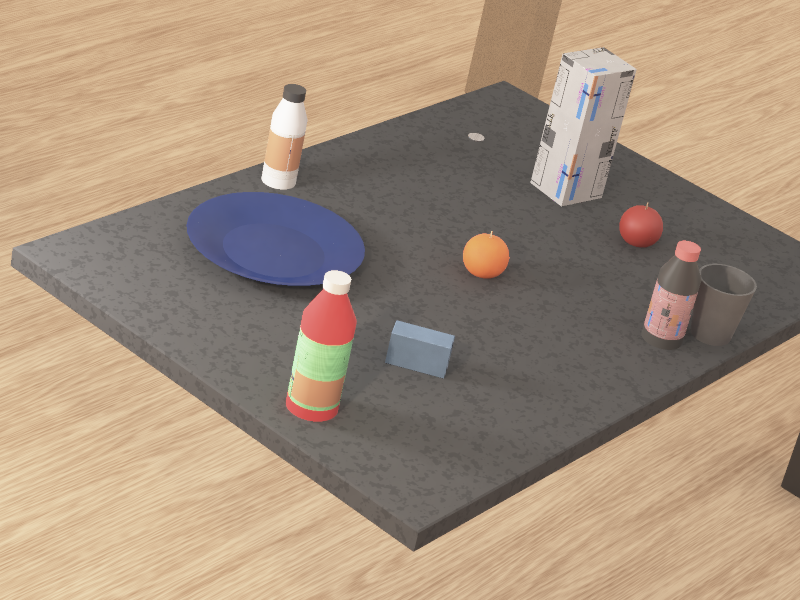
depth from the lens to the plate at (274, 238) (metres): 2.7
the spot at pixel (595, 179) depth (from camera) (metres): 3.0
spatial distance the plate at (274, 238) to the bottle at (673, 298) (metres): 0.5
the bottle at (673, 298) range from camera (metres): 2.7
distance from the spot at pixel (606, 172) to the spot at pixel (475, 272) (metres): 0.4
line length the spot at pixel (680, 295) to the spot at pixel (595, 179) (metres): 0.4
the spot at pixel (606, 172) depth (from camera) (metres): 3.0
